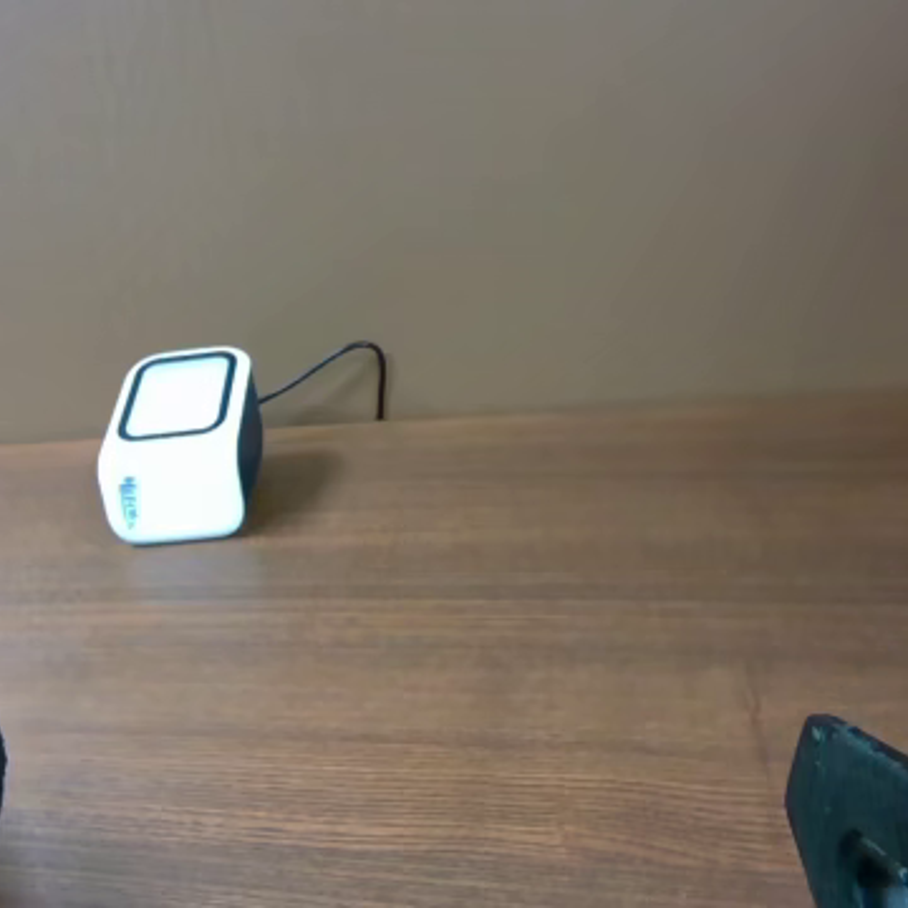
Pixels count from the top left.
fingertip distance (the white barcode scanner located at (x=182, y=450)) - 16.6 in.
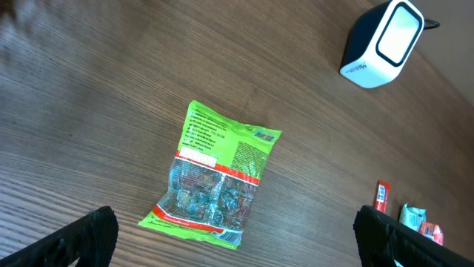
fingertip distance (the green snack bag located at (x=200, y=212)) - 8.2 in.
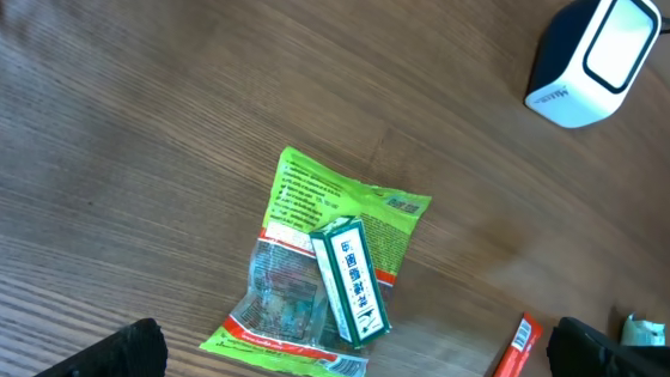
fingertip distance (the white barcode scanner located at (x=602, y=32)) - 16.2 in.
